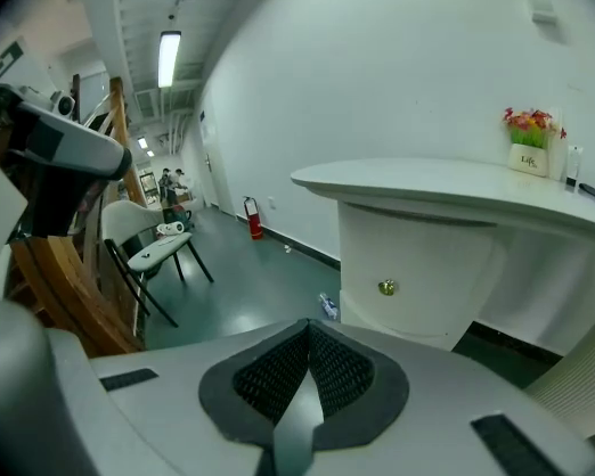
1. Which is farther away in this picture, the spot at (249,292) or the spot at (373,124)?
spot at (249,292)
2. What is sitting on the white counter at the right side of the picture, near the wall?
It's a white pot of red and yellow flowers with green leaves.
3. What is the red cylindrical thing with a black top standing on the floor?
It's a fire extinguisher.
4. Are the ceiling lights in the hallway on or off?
The ceiling lights are on.
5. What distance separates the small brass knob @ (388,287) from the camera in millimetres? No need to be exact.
238
